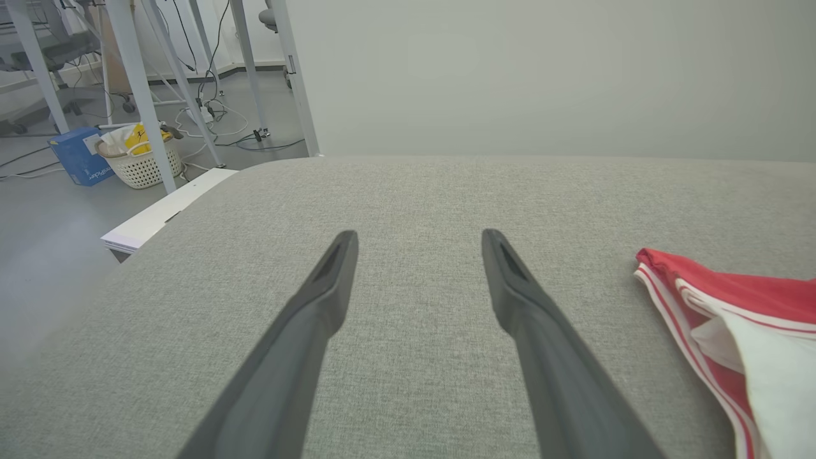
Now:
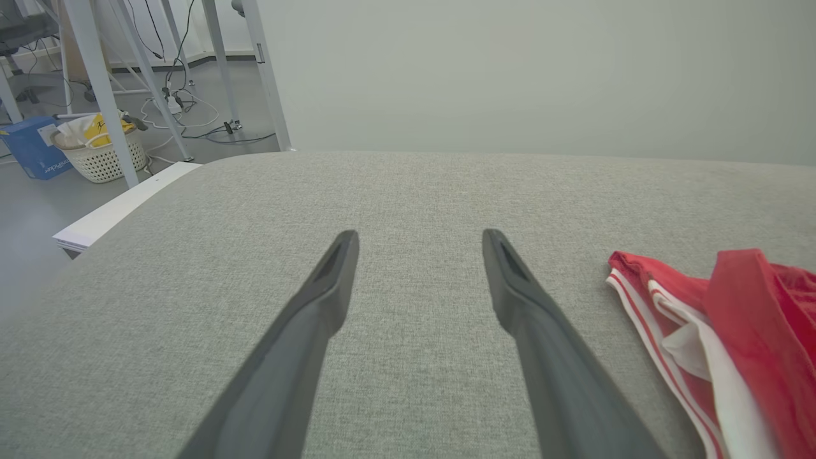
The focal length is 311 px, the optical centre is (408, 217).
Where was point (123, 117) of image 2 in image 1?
[161, 127]
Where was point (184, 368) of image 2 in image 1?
[239, 351]
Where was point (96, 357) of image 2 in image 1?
[159, 341]
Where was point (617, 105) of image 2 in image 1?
[643, 106]
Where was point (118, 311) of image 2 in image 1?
[177, 301]
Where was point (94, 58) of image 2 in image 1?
[136, 72]
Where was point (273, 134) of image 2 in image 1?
[300, 140]
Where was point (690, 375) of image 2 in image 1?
[716, 364]
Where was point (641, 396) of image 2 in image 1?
[666, 383]
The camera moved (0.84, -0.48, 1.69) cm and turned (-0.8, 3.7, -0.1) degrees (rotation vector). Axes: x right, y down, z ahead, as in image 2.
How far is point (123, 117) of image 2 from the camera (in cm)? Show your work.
Same point in image 1: (161, 127)
Lens distortion: too large to triangulate
Estimated depth ≈ 114.5 cm
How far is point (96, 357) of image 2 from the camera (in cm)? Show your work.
Same point in image 1: (159, 341)
Lens distortion: too large to triangulate
Estimated depth ≈ 18.7 cm
